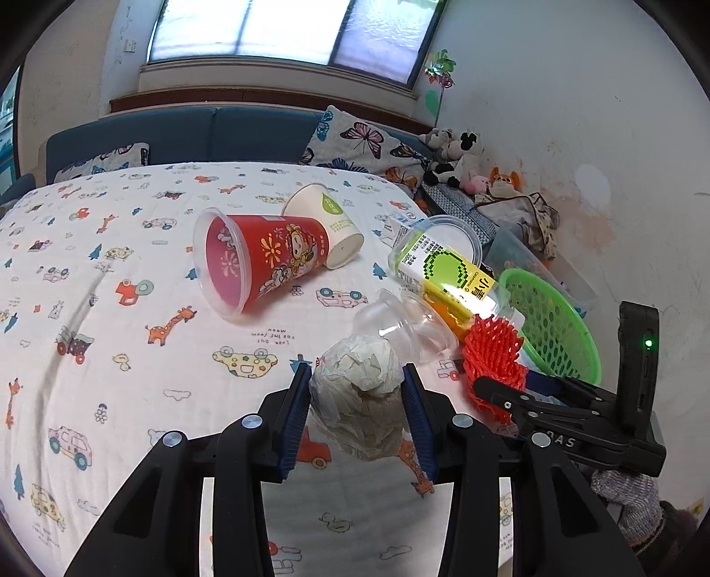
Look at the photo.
<question>Estimate, in the real 3D scene, the distance from pixel column 427, row 369 to pixel column 490, row 155. [centimeters] No need to be exact. Digits only.</question>
<answer>141</answer>
<question>Which one is closer up, pixel column 490, row 155 or pixel column 451, row 115?</question>
<answer>pixel column 490, row 155</answer>
<question>What distance separates pixel column 427, row 369 from the camera, in centimeters? No need to be exact. Digits only.</question>
<answer>24</answer>
<question>Quick sanity check: pixel column 198, row 452 more than 3 cm out from the camera?</question>
<answer>Yes.</answer>
<question>Depth to pixel column 408, row 375, please. [centimeters] No need to be exact. Digits only.</question>
<answer>11</answer>
<question>Which of pixel column 162, row 247 or pixel column 491, row 218 is the shorter distance from the camera?</question>
<answer>pixel column 162, row 247</answer>
